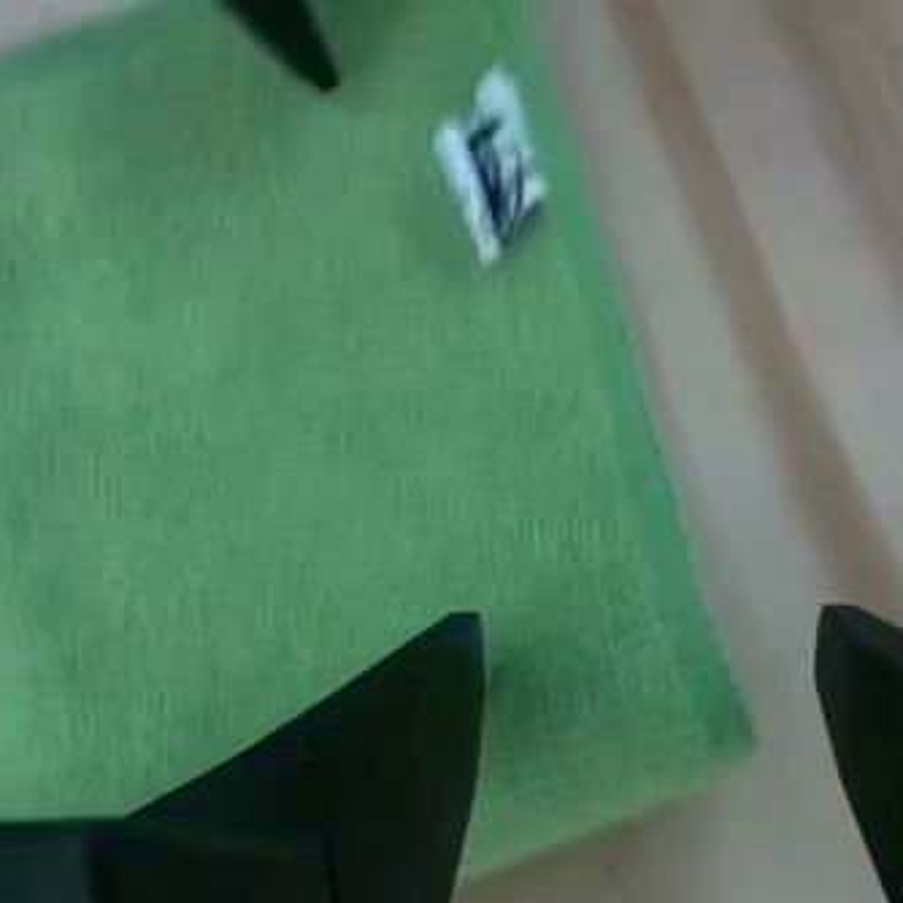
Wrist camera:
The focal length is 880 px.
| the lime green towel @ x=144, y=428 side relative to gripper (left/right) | left |
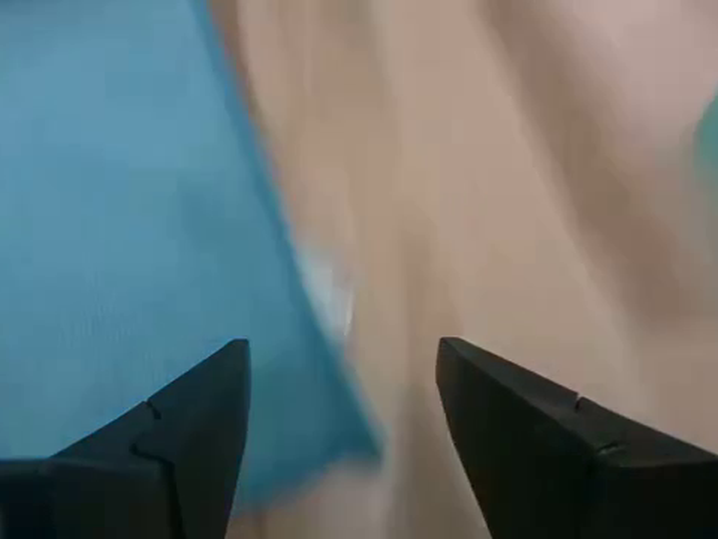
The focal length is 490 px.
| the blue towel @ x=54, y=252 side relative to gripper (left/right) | left |
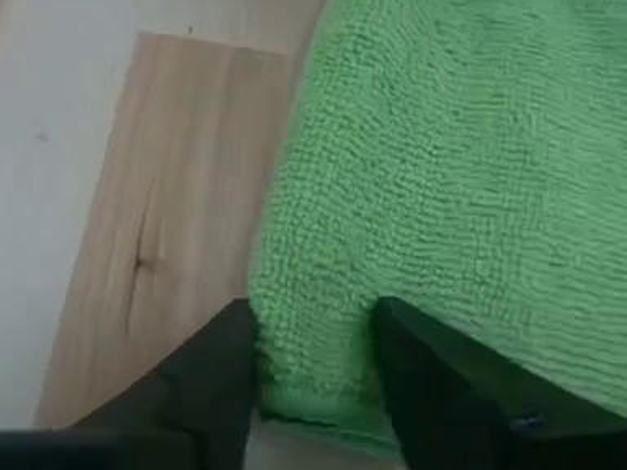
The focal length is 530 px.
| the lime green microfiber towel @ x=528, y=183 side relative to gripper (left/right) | right |
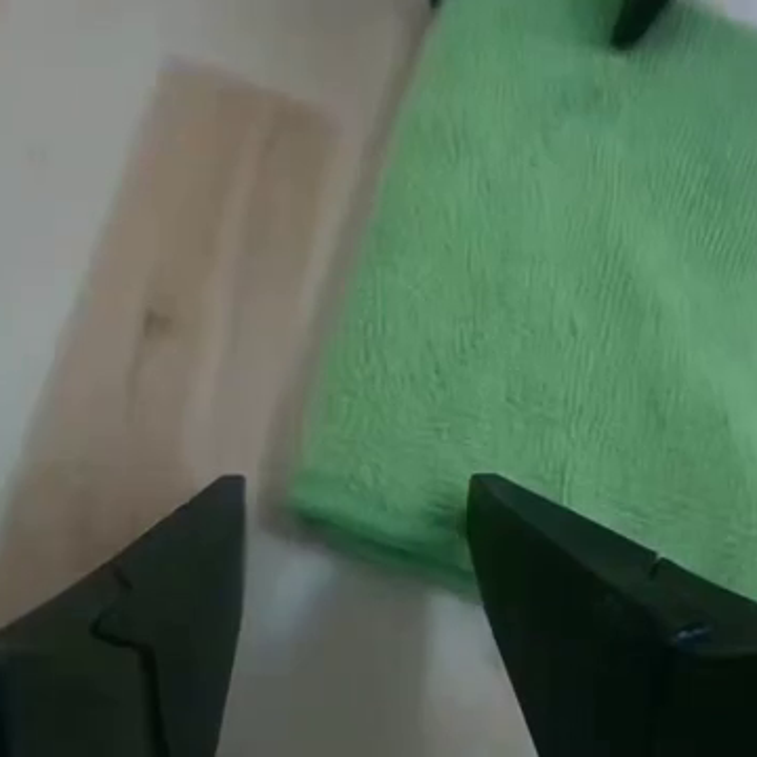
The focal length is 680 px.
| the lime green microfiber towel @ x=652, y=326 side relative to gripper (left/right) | right |
